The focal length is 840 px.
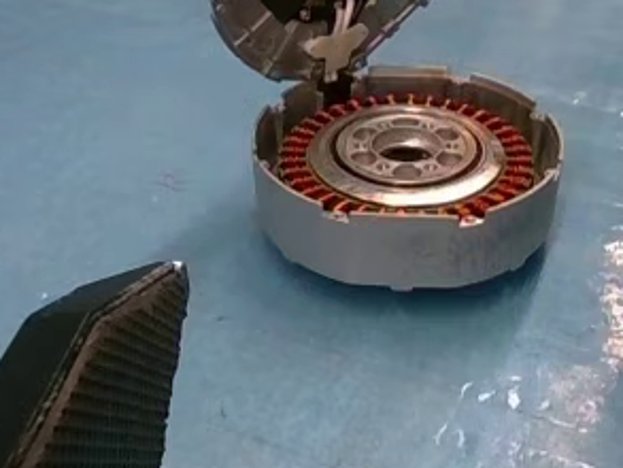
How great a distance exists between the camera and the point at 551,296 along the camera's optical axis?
236 millimetres

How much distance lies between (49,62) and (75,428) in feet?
1.05

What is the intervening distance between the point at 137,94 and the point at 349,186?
0.456 feet

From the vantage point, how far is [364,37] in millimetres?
259

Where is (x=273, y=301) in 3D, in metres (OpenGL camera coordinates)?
(-0.010, -0.018, -0.238)

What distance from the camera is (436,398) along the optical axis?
0.21m

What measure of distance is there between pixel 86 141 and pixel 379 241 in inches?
5.46

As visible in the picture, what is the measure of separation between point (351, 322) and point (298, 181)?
0.04 m

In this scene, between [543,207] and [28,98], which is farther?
[28,98]

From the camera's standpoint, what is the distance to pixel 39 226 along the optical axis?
271mm

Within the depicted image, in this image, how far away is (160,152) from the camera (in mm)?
304

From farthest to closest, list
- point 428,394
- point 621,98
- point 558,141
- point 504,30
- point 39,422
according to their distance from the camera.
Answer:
point 504,30
point 621,98
point 558,141
point 428,394
point 39,422

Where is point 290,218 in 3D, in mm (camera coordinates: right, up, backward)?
(-5, 4, -232)

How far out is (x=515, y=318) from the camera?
0.23 m

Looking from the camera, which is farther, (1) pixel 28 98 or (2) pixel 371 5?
(1) pixel 28 98

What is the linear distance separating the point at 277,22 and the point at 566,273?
11.2 cm

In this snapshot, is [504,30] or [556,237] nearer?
[556,237]

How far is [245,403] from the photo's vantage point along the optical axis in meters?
0.21

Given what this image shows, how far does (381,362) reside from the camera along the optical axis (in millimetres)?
219

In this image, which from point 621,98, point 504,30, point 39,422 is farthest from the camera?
point 504,30

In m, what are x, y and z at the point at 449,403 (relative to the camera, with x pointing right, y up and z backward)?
(0.034, -0.041, -0.208)

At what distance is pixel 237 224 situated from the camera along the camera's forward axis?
0.875ft

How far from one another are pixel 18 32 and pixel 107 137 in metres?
0.11
